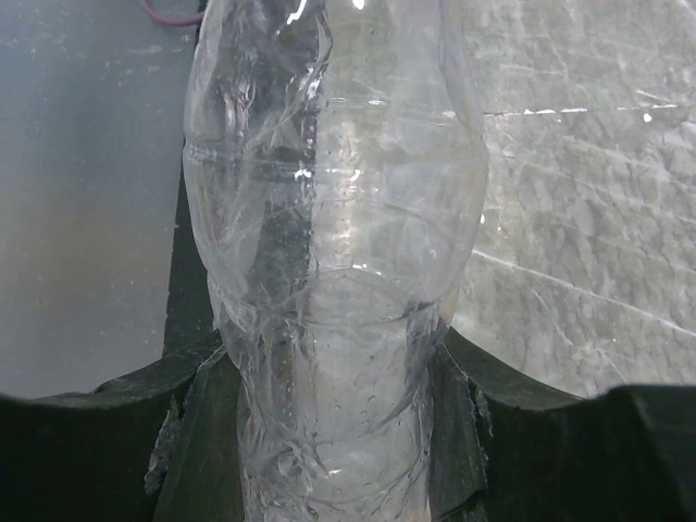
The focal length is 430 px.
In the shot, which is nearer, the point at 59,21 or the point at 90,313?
the point at 90,313

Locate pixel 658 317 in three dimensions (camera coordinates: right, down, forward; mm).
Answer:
(207, 40, 289)

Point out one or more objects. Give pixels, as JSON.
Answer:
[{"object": "clear bottle", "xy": [337, 272]}]

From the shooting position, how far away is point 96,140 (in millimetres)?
395

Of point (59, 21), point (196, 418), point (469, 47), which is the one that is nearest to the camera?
point (196, 418)

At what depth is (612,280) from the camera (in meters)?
0.299

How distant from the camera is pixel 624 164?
31.1 cm

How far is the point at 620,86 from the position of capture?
32.2 centimetres

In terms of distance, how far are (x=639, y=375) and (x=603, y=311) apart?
0.155 feet

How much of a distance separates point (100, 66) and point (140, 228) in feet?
0.577

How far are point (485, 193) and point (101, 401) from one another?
30.1 cm

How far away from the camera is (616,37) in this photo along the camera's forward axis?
329 millimetres

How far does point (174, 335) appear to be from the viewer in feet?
1.131

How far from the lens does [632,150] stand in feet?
1.023

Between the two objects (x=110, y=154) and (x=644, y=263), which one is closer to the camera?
(x=644, y=263)

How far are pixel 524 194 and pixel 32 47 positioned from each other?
49.7 cm

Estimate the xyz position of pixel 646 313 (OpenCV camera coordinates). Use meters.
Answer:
(0.200, 0.038, 0.291)

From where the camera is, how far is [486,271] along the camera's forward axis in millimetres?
315
